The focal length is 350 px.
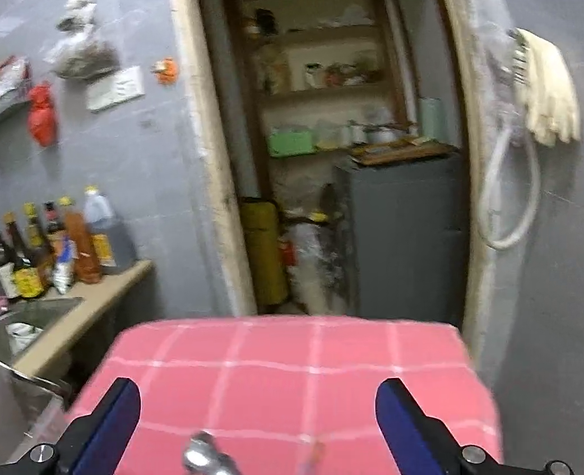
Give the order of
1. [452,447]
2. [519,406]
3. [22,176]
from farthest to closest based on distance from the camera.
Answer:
[22,176]
[519,406]
[452,447]

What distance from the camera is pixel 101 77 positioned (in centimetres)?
77.2

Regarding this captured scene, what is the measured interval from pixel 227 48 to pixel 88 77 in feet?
4.118

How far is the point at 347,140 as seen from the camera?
6.398 ft

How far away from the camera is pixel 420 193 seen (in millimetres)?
1180

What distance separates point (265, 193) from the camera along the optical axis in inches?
81.18

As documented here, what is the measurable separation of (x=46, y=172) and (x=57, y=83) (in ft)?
0.934

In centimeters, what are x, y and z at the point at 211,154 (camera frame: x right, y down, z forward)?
(-19.9, -21.4, 84.4)

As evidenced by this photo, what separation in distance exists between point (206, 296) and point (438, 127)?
120.2cm

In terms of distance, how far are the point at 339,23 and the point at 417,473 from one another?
2.168m

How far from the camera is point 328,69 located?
76.00 inches

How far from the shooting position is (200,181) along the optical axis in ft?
2.837

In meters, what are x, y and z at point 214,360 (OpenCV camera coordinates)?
(-0.100, 0.158, 0.420)

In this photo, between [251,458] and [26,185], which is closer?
[251,458]

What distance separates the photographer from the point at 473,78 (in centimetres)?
73.6

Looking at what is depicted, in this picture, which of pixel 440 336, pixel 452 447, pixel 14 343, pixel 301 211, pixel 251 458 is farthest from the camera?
pixel 301 211

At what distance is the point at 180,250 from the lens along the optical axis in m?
0.922

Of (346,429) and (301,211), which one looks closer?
(346,429)

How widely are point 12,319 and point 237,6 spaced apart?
6.642 feet

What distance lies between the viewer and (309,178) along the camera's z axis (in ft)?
6.952

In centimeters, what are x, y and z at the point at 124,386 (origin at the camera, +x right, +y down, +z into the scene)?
(-4.9, 4.3, 8.7)

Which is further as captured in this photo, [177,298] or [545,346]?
[177,298]

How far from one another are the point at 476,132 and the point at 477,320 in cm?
52.5
